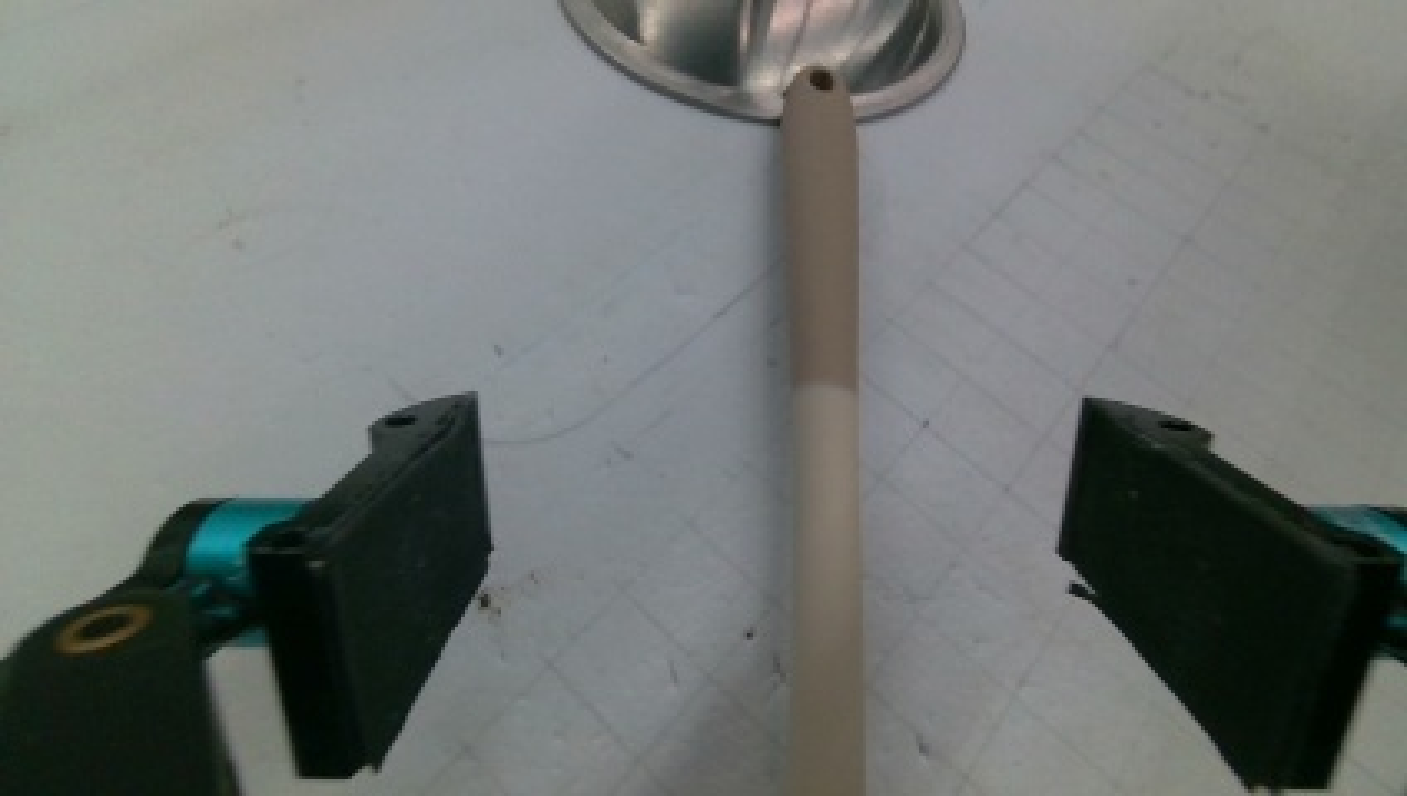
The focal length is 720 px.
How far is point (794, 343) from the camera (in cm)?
16.3
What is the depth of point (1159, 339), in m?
0.20
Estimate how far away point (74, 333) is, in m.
0.16
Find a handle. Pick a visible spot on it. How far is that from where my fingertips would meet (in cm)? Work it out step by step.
Where the fingertips would meet: at (765, 445), depth ~ 11.4 cm
Handle: at (817, 114), depth ~ 20.2 cm
Forward = object depth - fingertip depth = 20.2 - 11.4 = 8.8 cm
Right of the fingertips ~ 2.2 cm
Down from the fingertips ~ -8.7 cm
Total distance = sqrt(forward**2 + right**2 + down**2) = sqrt(8.8**2 + 2.2**2 + (-8.7)**2) = 12.6 cm
